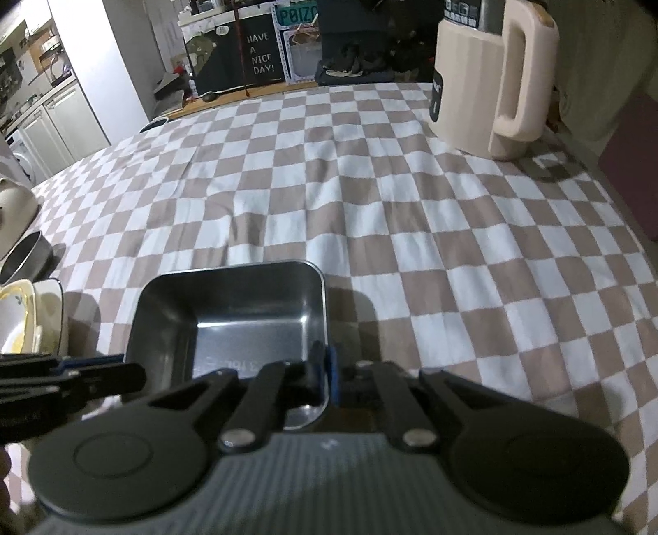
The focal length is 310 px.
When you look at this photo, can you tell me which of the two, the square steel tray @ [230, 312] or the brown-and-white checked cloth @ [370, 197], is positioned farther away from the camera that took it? The more distant is the brown-and-white checked cloth.
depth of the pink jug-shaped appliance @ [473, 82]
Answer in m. Depth: 0.250 m.
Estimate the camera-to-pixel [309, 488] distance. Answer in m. Close to 0.042 m.
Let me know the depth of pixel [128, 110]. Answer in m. Close to 1.584 m.
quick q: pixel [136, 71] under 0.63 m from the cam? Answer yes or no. no
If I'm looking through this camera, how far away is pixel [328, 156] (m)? Its depth is about 0.334 m.
